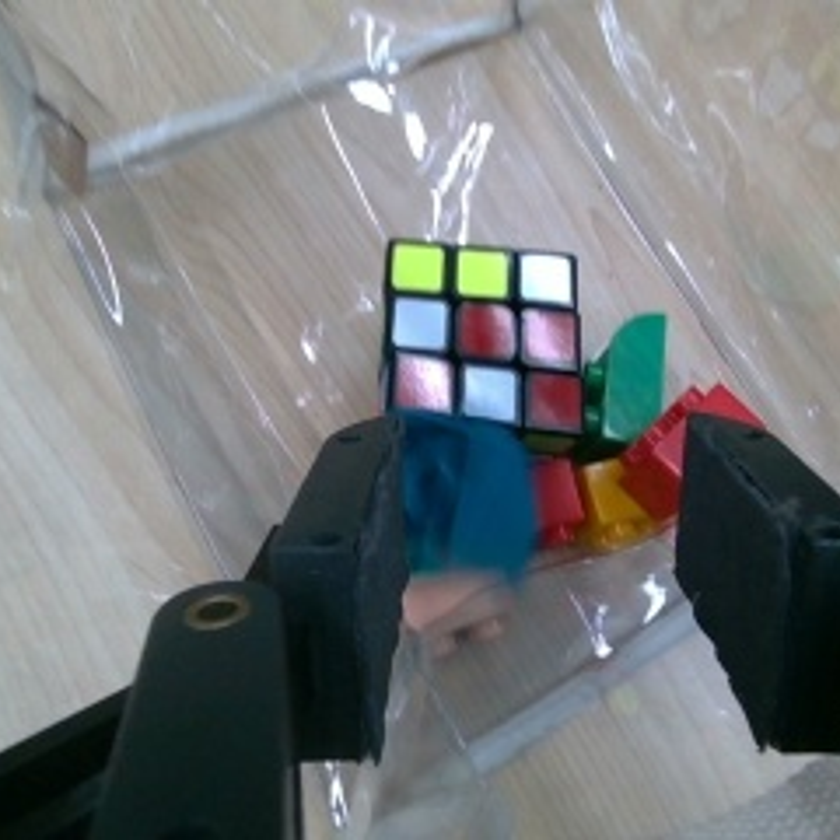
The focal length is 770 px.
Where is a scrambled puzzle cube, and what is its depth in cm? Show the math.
Position in the image: (481, 362)
Edge pixels: (387, 342), (579, 350)
Size in the image = √((579 − 387)² + (350 − 342)²) = 192 px
Real size ≈ 5.4 cm
Distance from the camera = focal length × real size / size in the image = 770 × 5.4 / 192 = 21.7 cm
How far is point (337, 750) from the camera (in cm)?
7.4
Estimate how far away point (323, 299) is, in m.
0.270
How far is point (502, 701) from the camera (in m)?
0.241
